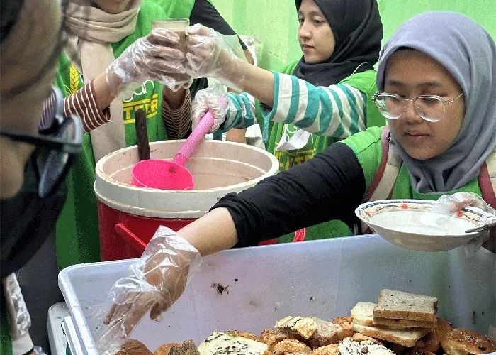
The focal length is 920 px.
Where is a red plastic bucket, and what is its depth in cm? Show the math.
Pixel: (165, 204)
Opposite edges: (98, 220), (268, 153)
Size in the image = √((268 − 98)² + (220 − 153)²) = 183 px
Actual size ≈ 35.8 cm
Depth = focal length × actual size ÷ size in the image = 920 × 35.8 ÷ 183 = 180.0 cm
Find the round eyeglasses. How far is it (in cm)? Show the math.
Pixel: (419, 104)
Opposite edges: (375, 104), (460, 96)
Size in the image = √((460 − 375)² + (104 − 96)²) = 85 px
Actual size ≈ 14.6 cm
Depth = focal length × actual size ÷ size in the image = 920 × 14.6 ÷ 85 = 158.0 cm
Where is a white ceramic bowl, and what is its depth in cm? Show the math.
Pixel: (419, 224)
Opposite edges: (355, 214), (482, 232)
Size in the image = √((482 − 355)² + (232 − 214)²) = 128 px
Actual size ≈ 20.9 cm
Depth = focal length × actual size ÷ size in the image = 920 × 20.9 ÷ 128 = 150.2 cm
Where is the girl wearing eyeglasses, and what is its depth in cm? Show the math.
Pixel: (342, 173)
Opposite edges: (107, 318), (495, 71)
Size in the image = √((495 − 107)² + (318 − 71)²) = 460 px
Actual size ≈ 80.2 cm
Depth = focal length × actual size ÷ size in the image = 920 × 80.2 ÷ 460 = 160.4 cm
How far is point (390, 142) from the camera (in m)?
1.67
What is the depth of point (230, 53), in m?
1.80
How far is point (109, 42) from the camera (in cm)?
203.9
